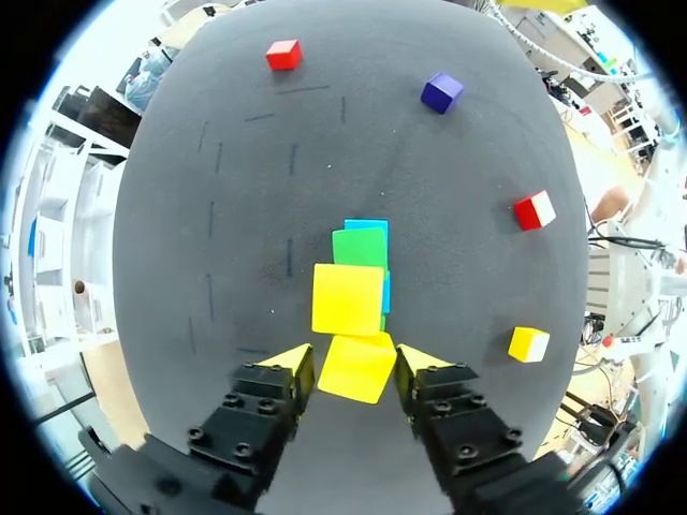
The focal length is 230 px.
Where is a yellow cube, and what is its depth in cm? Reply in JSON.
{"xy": [528, 342], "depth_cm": 15.7}
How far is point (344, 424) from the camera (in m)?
0.183
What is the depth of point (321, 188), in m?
0.185
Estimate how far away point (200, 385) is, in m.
0.184
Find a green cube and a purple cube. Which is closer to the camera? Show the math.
Green cube: pixel (361, 247), depth ≈ 12.5 cm
Purple cube: pixel (442, 90), depth ≈ 15.5 cm
Depths: 12.5 < 15.5
Answer: green cube
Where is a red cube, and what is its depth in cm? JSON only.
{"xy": [535, 214], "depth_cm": 15.7}
